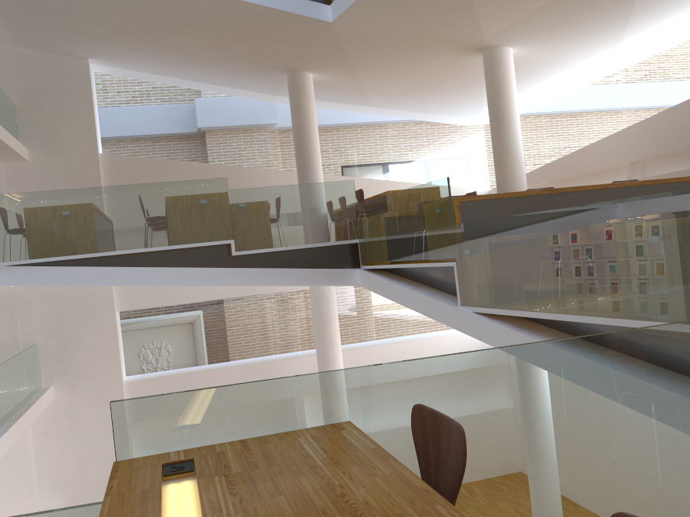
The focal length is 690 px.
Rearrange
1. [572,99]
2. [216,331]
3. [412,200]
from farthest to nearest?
[216,331], [572,99], [412,200]

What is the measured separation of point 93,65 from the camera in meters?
12.6

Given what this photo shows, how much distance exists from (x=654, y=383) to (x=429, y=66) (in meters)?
8.93

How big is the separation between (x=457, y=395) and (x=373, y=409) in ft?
1.01

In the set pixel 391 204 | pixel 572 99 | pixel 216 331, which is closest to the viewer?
pixel 391 204

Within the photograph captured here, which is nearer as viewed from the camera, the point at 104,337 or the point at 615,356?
the point at 615,356

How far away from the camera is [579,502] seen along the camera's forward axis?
8.30 ft

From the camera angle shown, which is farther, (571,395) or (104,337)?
(104,337)

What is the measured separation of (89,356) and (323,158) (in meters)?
5.66

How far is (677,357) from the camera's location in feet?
8.54

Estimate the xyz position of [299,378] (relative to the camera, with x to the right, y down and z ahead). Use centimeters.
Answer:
(-15, 41, 236)

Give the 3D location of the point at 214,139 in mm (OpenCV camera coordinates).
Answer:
(-2475, -2262, 13141)

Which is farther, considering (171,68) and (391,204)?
(171,68)

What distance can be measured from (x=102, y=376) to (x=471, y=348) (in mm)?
7077

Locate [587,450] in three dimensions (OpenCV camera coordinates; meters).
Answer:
(0.88, 0.70, 2.54)

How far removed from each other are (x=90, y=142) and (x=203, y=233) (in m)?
5.02

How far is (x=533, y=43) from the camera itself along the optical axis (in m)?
9.60

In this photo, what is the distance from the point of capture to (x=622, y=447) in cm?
256

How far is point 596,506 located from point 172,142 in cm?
1161

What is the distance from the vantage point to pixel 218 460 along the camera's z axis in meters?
2.04

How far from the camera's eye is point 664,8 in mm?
8201

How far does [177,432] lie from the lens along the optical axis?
7.50 feet

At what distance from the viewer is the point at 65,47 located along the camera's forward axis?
11.7 metres
